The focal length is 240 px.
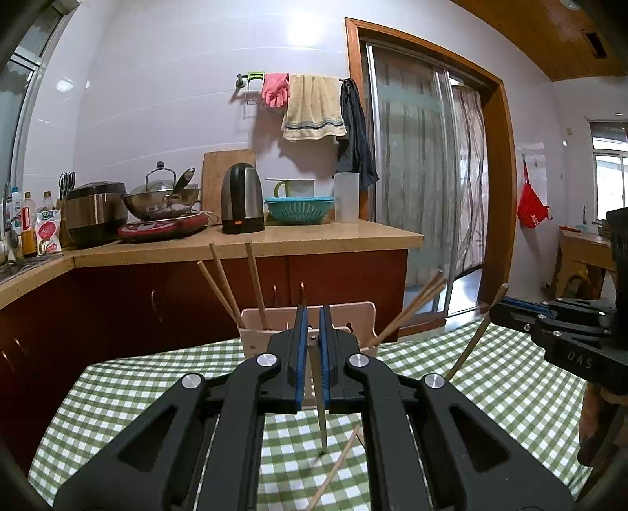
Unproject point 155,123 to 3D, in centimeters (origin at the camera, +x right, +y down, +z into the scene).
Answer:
(-81.8, -67.3, 91.7)

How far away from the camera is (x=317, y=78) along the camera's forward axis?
3.142ft

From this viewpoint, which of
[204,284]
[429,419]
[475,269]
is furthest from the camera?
[475,269]

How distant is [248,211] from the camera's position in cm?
74.2

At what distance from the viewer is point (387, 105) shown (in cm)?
139.7

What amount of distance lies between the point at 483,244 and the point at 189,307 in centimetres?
230.1

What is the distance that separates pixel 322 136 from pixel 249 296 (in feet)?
2.566

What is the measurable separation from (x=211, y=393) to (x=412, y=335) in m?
1.778

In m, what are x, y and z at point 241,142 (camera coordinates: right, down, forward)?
(-0.345, -0.534, 1.048)

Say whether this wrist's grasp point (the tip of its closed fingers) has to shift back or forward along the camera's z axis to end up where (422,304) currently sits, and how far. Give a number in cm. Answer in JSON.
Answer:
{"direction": "forward", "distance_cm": 12.8}

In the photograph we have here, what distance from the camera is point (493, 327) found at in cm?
46.7

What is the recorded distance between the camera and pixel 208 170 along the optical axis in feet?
3.321

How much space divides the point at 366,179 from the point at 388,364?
0.914 m

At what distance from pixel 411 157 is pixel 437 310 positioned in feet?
3.820

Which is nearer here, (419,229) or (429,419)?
(429,419)

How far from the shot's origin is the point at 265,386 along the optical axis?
67 mm

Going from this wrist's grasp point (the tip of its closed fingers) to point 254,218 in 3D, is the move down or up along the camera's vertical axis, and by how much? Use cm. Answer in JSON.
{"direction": "up", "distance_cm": 14.9}

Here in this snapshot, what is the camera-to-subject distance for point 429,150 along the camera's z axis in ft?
4.958

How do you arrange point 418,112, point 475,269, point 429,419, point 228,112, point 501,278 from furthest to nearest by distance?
point 475,269, point 501,278, point 418,112, point 228,112, point 429,419

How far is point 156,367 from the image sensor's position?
0.367 meters

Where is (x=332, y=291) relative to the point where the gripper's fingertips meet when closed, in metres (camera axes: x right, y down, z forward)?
(0.054, 0.073, 0.550)

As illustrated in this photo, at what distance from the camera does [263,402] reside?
0.201 ft

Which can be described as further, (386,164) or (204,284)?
(386,164)

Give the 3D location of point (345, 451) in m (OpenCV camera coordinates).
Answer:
(0.040, 0.247, 0.227)

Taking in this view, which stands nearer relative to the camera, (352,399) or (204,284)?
(352,399)

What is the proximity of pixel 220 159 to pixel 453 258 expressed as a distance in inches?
63.84

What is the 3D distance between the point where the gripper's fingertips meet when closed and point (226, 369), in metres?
0.351
